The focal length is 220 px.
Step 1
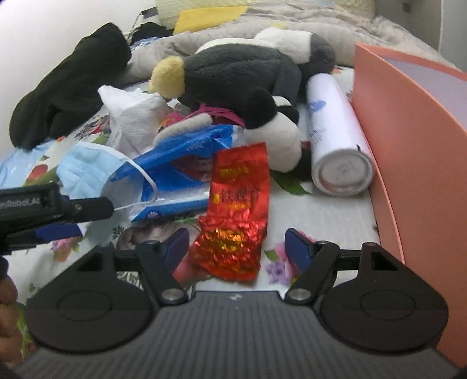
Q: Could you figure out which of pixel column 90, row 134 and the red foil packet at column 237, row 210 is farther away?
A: Pixel column 90, row 134.
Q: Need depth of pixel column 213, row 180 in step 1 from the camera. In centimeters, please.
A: 18.6 centimeters.
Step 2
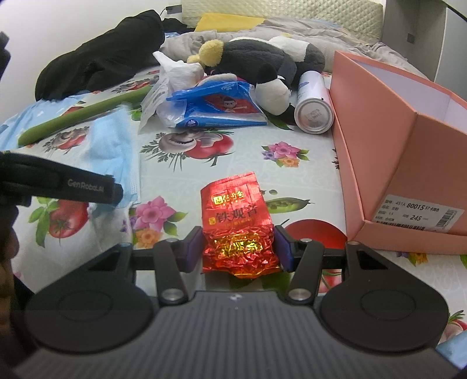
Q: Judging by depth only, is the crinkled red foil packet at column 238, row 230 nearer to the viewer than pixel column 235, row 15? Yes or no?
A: Yes.
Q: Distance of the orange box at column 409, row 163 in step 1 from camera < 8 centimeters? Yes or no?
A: No.
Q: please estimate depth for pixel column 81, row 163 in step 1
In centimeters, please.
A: 23.5 centimeters.
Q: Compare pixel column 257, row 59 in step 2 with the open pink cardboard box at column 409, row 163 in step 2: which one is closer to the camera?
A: The open pink cardboard box at column 409, row 163 in step 2.
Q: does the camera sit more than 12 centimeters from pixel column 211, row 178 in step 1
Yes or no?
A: Yes.
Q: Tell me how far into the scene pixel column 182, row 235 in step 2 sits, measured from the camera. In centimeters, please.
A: 17.1 centimeters.
